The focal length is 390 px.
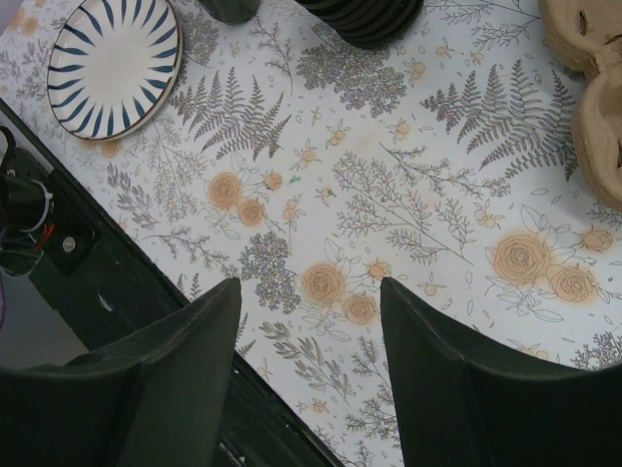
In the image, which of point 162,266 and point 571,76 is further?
point 162,266

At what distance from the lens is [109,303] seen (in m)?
0.45

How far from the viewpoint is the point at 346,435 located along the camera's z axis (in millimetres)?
348

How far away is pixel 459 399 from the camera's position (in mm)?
68

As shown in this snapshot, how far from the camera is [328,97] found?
1.296 ft

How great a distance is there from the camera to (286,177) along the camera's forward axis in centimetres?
39.8

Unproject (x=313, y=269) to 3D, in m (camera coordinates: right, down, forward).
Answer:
(0.002, 0.034, 0.377)

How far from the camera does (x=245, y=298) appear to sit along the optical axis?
15.59 inches

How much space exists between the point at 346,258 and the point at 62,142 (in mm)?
409

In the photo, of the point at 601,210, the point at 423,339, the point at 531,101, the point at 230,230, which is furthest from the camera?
the point at 230,230

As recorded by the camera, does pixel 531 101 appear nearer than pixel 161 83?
Yes

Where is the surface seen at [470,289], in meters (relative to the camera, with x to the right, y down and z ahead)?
(0.134, 0.047, 0.330)

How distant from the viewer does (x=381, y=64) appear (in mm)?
381

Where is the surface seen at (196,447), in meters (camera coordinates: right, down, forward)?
(-0.028, 0.052, 0.094)

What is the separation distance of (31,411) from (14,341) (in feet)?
1.89

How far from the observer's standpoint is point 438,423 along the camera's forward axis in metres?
0.08

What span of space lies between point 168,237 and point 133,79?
0.20 m

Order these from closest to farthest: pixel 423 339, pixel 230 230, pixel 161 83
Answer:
pixel 423 339, pixel 230 230, pixel 161 83

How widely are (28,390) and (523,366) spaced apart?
73 millimetres

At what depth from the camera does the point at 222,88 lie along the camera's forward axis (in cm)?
43.8

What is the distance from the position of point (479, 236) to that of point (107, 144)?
436 mm

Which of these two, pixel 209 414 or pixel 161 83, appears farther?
pixel 161 83

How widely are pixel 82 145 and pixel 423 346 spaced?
20.99 inches
